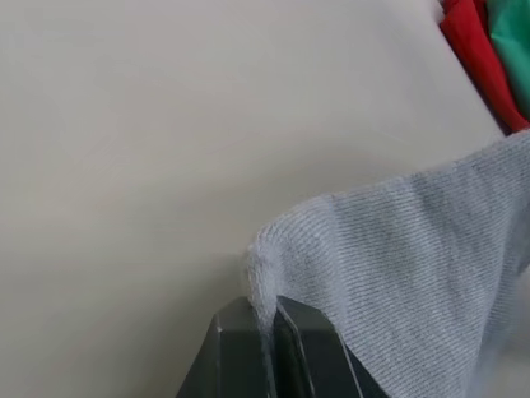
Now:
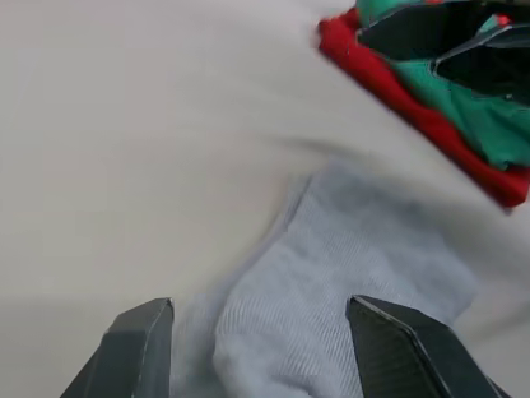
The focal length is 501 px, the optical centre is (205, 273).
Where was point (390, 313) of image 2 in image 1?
on the gripper
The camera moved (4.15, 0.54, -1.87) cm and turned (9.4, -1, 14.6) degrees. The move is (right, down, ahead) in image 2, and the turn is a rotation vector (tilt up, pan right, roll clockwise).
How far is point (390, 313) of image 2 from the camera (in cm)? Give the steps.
Match in image 1: it moves with the camera, so can't triangulate
Depth ≈ 8.3 cm
